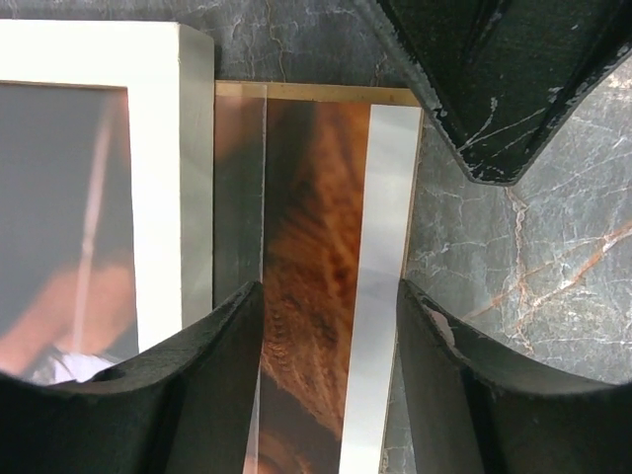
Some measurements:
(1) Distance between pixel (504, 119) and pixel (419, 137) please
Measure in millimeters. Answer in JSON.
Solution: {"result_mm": 56}
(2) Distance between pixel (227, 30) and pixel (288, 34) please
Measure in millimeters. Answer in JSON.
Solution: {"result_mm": 24}
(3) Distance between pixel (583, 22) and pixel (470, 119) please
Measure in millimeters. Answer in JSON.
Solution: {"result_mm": 24}
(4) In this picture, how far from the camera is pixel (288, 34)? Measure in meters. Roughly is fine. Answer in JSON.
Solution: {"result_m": 0.15}
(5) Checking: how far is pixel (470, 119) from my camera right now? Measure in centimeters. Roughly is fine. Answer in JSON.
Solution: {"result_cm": 8}
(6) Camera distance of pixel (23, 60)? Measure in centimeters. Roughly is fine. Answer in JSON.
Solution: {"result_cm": 15}
